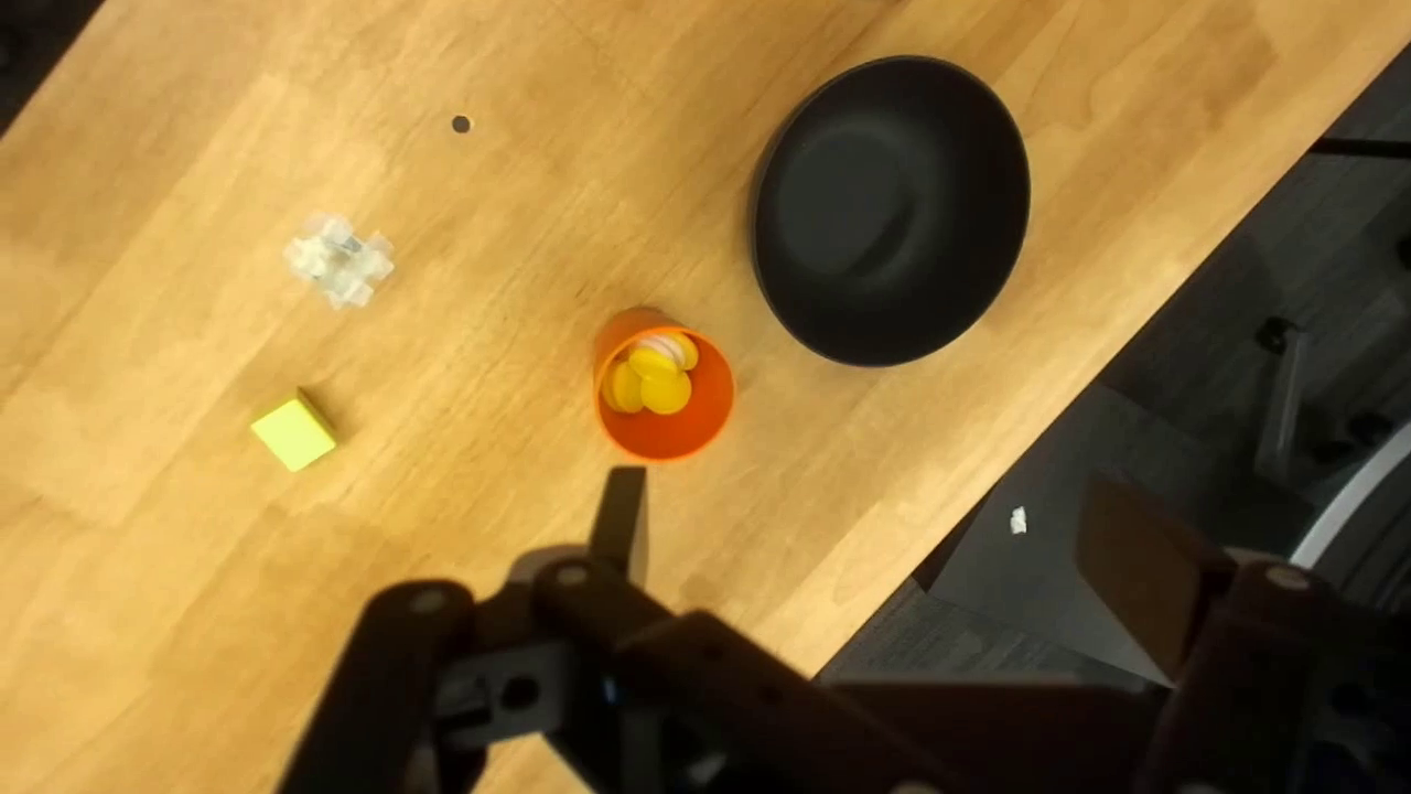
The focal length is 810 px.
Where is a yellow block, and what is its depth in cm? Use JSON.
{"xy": [294, 433], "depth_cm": 44.3}
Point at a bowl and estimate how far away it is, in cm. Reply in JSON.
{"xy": [883, 211], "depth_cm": 51.2}
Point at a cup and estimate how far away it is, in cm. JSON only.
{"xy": [706, 420], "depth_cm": 45.6}
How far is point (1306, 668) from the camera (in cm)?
8.9
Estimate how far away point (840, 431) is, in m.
0.562
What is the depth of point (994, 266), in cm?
47.8
